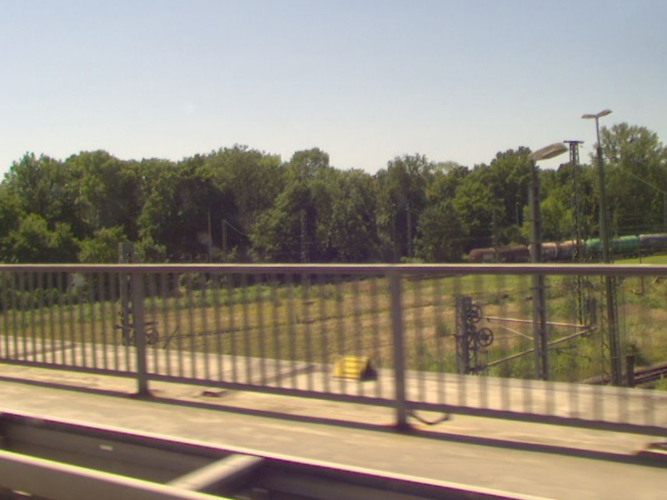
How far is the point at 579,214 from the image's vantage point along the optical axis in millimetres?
58340

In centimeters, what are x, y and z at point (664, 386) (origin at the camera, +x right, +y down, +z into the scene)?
(1613, 636, 4012)

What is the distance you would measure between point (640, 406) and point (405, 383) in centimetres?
1213

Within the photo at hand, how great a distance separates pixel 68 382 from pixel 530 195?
1012 centimetres

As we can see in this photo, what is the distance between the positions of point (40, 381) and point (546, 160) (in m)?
10.2

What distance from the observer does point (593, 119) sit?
2749 cm

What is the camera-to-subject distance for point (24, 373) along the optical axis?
26.1ft

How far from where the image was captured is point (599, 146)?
2749cm

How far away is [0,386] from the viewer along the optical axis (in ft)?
24.0

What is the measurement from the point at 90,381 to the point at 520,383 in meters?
42.0

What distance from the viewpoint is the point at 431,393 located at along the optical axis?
44.0m

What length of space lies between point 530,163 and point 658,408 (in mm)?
28209

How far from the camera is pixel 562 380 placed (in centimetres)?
4774

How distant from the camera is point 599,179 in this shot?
89.9 feet

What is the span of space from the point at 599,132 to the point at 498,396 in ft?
66.6

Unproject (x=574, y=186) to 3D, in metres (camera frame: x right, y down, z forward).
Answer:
(17.28, -4.41, 58.66)

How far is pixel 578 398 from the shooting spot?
44.6 m

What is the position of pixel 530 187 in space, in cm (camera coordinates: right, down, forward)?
(368, -113, 1521)

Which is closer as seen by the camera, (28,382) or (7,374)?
(28,382)
